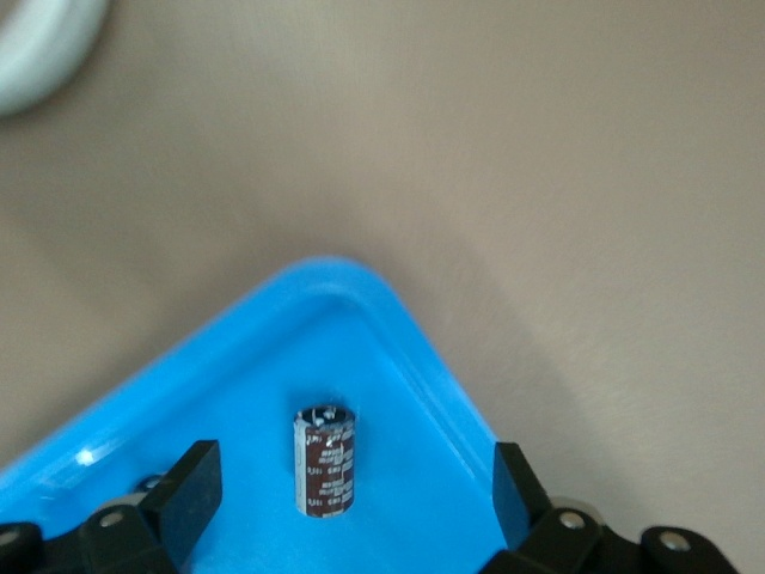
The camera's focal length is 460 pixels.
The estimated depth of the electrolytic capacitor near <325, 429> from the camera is 22.3 cm.
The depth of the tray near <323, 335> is 23.4 cm.
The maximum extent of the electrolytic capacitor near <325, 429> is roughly 5.5 cm.
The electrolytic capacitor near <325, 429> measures 2.8 cm across.
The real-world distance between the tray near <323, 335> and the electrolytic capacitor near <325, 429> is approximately 4.6 cm.
